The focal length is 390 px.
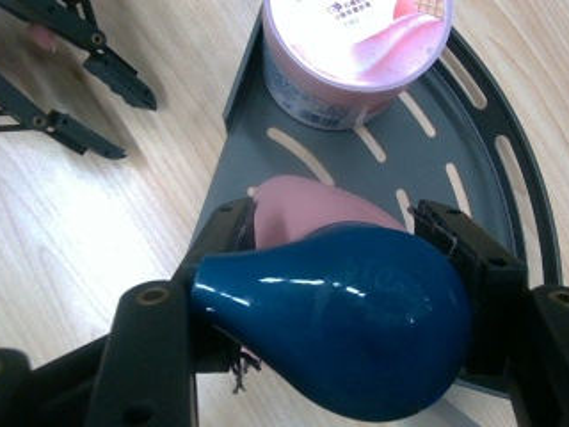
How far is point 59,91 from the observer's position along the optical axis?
24.4 cm

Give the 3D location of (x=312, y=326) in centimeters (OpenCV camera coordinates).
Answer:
(0.5, 2.0, 7.0)

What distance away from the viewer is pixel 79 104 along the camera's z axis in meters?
0.244

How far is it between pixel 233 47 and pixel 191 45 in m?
0.028

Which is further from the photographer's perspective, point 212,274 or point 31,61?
point 31,61

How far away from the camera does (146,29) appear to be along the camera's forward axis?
0.251 metres

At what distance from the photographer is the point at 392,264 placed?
0.238 feet

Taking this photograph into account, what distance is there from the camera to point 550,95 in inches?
10.75

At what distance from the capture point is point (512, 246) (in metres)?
0.256

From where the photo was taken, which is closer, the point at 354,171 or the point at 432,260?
the point at 432,260

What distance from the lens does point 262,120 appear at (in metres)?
0.251

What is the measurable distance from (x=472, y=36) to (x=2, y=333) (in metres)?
0.361

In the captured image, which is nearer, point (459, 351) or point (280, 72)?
point (459, 351)

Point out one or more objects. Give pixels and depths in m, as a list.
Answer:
- pink lidded tub [356,54]: 0.186 m

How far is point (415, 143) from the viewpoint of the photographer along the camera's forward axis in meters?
0.259

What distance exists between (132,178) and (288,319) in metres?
0.201

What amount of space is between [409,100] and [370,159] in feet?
0.165

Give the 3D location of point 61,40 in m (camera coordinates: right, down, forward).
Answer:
(-0.141, -0.110, 0.246)
